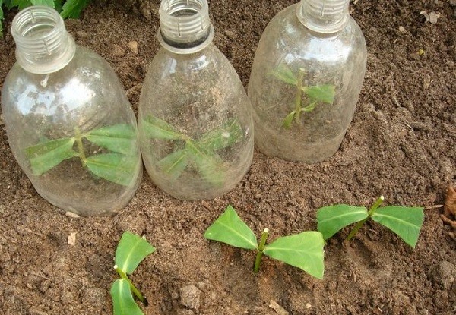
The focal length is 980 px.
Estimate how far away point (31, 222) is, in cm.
61.5
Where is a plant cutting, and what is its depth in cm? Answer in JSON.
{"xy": [276, 250], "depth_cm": 57.4}
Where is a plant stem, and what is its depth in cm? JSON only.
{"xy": [299, 94], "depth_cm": 61.5}
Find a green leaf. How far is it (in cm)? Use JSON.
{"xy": [300, 251], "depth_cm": 57.0}
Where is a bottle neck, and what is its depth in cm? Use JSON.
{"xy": [42, 40], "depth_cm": 52.5}
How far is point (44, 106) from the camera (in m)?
0.568
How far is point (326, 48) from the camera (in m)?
0.594
